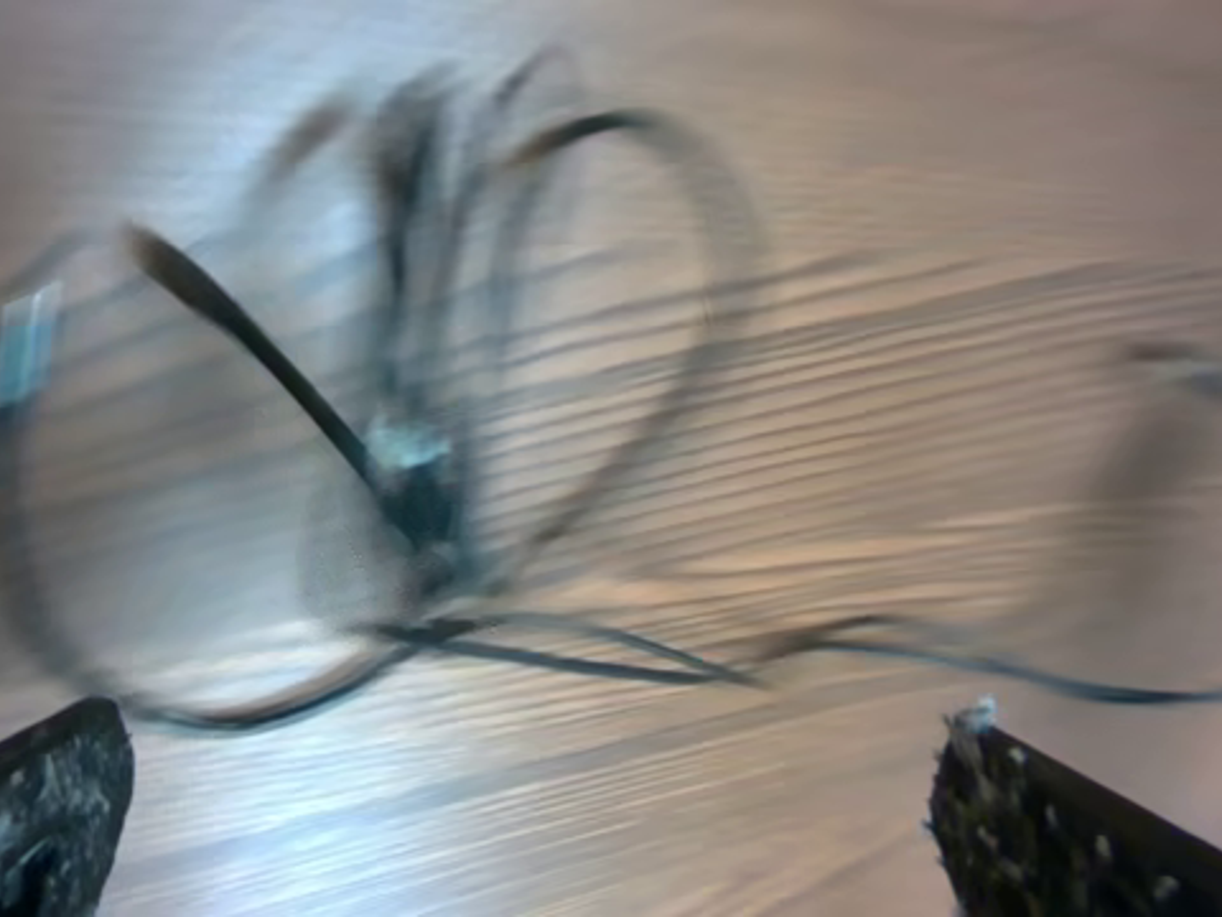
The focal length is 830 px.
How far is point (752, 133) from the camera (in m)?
0.29
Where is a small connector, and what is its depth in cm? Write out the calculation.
Position in the image: (26, 322)
Opposite edges: (14, 404), (32, 294)
Apparent span = sqrt((32 - 14)^2 + (404 - 294)^2) = 111 px
Physical span: about 2.9 cm
Depth = focal length * physical span / apparent span = 830 * 2.9 / 111 = 21.7 cm
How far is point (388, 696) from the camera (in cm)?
28.4
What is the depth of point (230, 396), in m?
0.24
